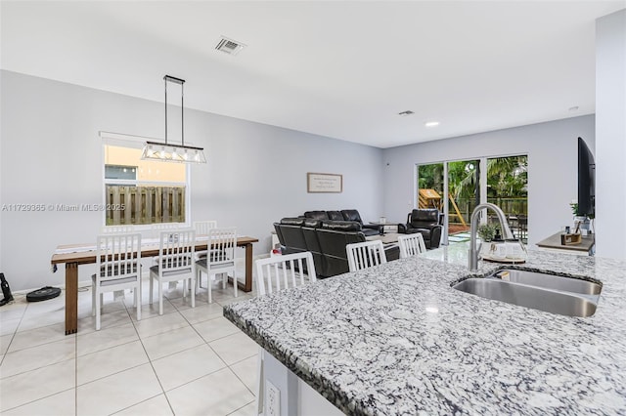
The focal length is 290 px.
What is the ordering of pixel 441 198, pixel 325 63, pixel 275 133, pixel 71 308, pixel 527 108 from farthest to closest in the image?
pixel 441 198 → pixel 275 133 → pixel 527 108 → pixel 325 63 → pixel 71 308

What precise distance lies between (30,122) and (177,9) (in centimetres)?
278

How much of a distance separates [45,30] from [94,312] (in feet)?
8.91

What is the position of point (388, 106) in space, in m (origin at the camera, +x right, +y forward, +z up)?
(1.22, 4.70, 1.63)

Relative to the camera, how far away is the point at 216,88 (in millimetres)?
3902

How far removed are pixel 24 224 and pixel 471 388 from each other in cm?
490

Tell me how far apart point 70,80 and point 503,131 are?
7.49 m

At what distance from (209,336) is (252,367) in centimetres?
66

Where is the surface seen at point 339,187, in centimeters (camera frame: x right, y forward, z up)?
(67, 727, 52)

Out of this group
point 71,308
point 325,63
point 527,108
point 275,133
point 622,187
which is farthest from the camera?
point 275,133

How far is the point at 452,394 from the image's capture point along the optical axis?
54 centimetres

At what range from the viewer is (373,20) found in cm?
247

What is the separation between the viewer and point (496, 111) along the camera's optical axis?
4.92m

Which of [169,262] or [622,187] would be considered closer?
[622,187]

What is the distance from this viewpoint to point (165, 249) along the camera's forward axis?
3.20 meters

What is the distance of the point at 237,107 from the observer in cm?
477

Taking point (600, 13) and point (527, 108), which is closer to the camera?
point (600, 13)

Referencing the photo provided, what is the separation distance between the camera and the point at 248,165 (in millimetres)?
5562

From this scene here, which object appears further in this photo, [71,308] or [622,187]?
[71,308]

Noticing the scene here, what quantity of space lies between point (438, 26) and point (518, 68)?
151cm

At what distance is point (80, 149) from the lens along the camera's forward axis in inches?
155

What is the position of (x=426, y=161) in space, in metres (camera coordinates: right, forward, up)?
(2.93, 7.48, 1.19)

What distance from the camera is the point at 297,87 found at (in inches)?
153
